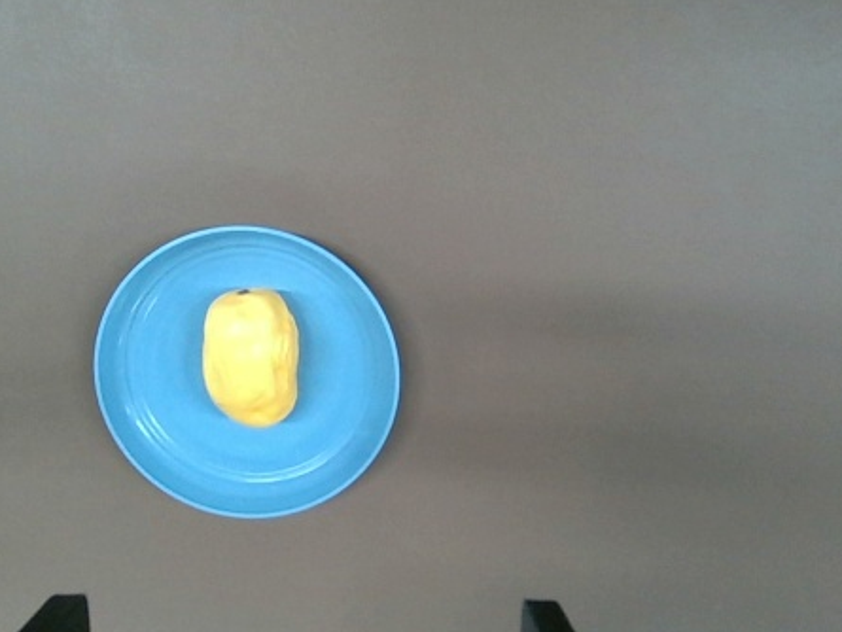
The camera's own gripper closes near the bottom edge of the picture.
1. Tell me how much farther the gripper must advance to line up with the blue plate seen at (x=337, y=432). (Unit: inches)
approximately 13.0 in
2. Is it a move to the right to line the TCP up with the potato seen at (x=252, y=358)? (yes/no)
no
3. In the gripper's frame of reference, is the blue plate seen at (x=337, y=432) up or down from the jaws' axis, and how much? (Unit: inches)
1.4 in down
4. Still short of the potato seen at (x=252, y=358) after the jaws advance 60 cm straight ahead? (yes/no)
no
